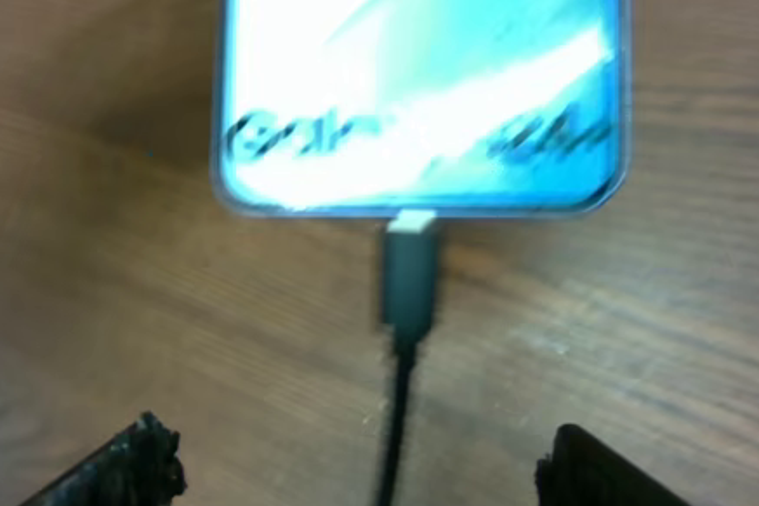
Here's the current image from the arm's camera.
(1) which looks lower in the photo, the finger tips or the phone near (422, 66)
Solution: the finger tips
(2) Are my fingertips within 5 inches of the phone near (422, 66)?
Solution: yes
